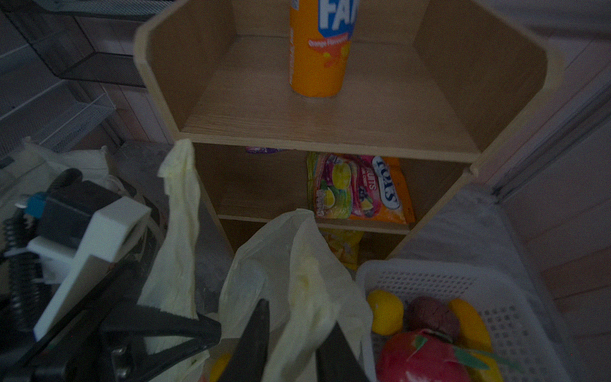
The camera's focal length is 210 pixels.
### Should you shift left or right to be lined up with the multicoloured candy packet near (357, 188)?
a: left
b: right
b

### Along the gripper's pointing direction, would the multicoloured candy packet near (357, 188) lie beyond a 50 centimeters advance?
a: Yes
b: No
b

